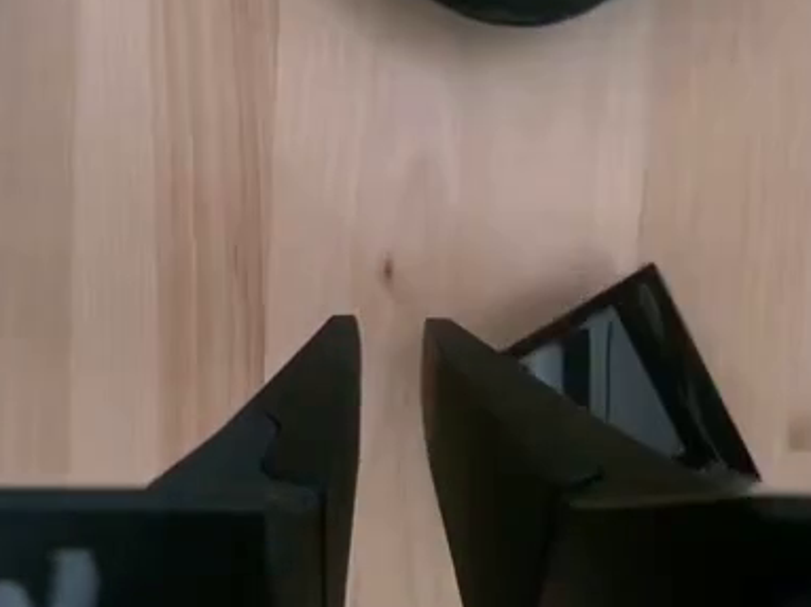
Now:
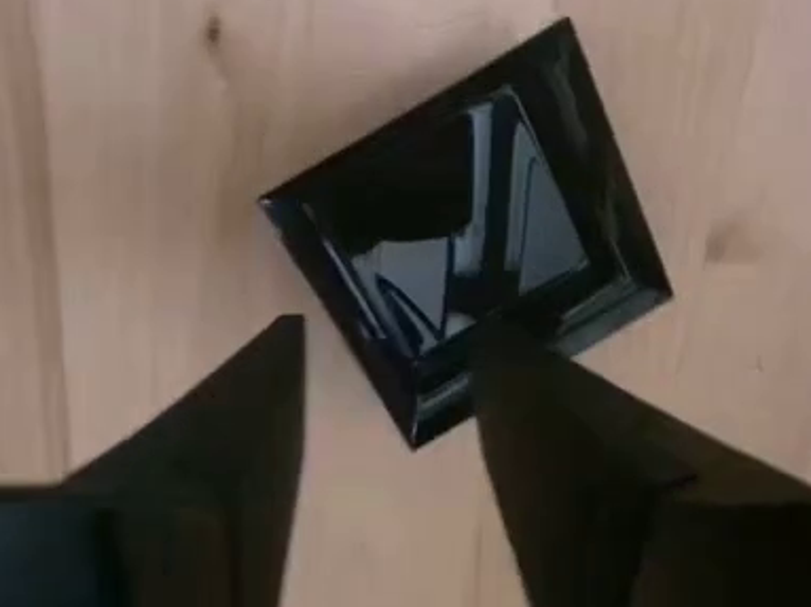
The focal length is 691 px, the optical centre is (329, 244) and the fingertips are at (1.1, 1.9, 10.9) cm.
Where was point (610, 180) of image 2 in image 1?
[690, 375]
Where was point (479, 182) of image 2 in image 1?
[595, 376]
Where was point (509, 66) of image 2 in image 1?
[612, 294]
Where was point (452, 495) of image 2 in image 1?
out of view
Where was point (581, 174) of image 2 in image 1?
[671, 378]
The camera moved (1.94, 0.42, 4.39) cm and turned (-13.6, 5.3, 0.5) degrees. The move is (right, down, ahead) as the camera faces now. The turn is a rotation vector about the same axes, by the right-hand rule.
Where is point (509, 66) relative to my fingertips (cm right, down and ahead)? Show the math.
Match in image 1: (612, 294)
Lens distortion: small
Without the rotation = (612, 294) rotated by (13.6, -5.3, -0.5) degrees = (542, 128)
Parallax in y = 128 - 66 = 62 px
Pixels from centre = 128 - 244 = -116 px
Depth = (focal length * move down - pixels from centre * move ahead) / parallax = (691 * 0.42 - (-116) * 4.39) / 62 = (290.22 - (-509.24)) / 62 = 799.46 / 62 = 12.9 cm
Right of the camera = (x - centre x) * depth / focal length = (509 - 329) * 12.9 / 691 = 3.4 cm
Down from the camera = (y - centre y) * depth / focal length = (66 - 244) * 12.9 / 691 = -3.3 cm
Offset = (right, down, depth) - fingertips = (3.4, -3.3, 12.9) - (1.1, 1.9, 10.9) = (2.3, -5.2, 2.0) cm
Between the fingers? no
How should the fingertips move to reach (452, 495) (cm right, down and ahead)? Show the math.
Match in image 1: out of view, so can't triangulate
Depth by eye ~ 16.6 cm
Right of the camera = (x - centre x) * depth / focal length = (452 - 329) * 16.6 / 691 = 3.0 cm
Down from the camera = (y - centre y) * depth / focal length = (495 - 244) * 16.6 / 691 = 6.0 cm
Offset = (right, down, depth) - fingertips = (3.0, 6.0, 16.6) - (1.1, 1.9, 10.9) = (1.9, 4.1, 5.7) cm
Between the fingers? no
